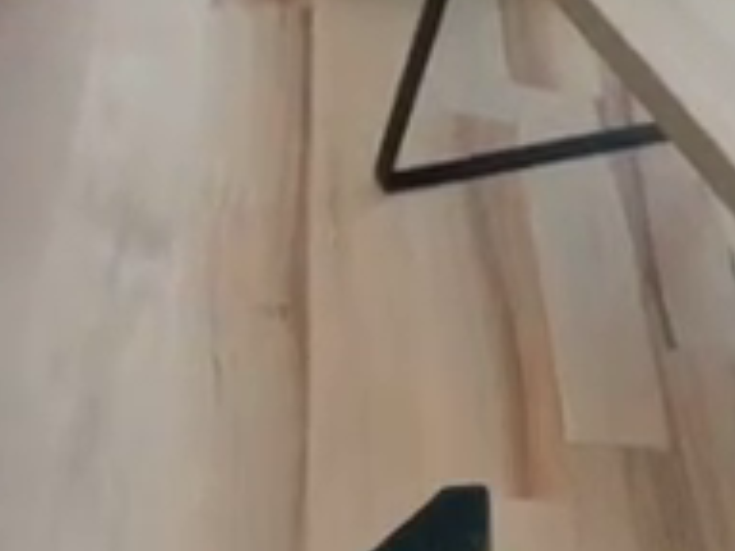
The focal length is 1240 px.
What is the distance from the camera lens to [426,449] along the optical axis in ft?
1.41

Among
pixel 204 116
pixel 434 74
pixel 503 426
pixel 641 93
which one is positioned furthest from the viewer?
pixel 434 74

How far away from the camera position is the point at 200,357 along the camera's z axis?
44.0 centimetres

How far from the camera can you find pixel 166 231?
47.9cm

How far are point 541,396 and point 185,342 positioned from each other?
0.425 ft

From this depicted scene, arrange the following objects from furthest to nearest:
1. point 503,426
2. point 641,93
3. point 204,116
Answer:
point 204,116
point 503,426
point 641,93

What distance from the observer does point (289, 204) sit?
0.50 m

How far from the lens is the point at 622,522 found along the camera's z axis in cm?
42.3

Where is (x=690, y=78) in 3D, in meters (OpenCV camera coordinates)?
(0.095, -0.058, 0.357)

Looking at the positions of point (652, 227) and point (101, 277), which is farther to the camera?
point (652, 227)

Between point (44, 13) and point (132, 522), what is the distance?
0.26 m

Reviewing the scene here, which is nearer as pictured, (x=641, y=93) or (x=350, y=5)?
(x=641, y=93)

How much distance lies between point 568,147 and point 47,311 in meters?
0.24

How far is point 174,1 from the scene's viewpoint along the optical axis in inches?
22.76

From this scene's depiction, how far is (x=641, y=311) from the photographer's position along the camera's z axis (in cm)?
49.6

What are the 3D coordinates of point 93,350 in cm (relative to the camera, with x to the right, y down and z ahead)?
(-9.1, 2.6, 43.5)

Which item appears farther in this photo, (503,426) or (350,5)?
(350,5)

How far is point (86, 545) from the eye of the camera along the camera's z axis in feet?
1.26

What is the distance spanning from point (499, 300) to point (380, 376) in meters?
0.07

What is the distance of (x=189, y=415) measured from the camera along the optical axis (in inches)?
16.66

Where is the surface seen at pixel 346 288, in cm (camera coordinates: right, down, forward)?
(-0.6, 0.5, 47.4)

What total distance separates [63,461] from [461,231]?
187 millimetres
